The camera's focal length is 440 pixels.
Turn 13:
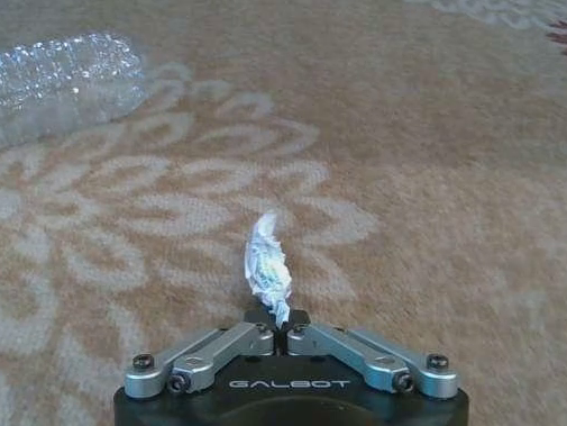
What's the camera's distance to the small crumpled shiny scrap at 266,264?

22.2 cm

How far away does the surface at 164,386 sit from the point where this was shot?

13.9 cm

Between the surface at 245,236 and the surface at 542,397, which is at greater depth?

the surface at 245,236

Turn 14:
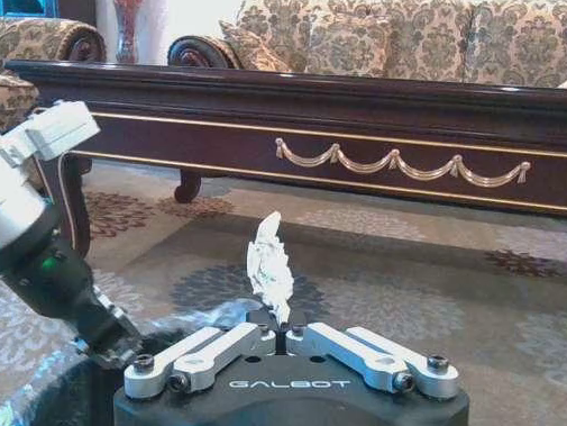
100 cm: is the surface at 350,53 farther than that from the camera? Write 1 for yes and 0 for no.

1

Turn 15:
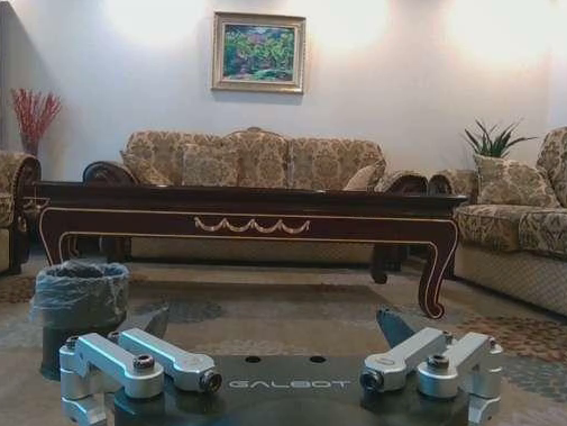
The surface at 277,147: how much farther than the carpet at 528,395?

240.8 cm

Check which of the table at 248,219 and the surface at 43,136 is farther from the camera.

the surface at 43,136

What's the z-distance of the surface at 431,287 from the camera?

183.0 cm

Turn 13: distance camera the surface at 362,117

36.9 cm

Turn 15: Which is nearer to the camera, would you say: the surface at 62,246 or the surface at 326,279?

the surface at 62,246

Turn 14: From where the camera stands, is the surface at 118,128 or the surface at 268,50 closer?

the surface at 118,128

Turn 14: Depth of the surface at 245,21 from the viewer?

254.9 cm

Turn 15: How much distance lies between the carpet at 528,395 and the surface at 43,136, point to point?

378.6 cm

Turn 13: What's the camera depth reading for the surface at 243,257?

24.5 cm

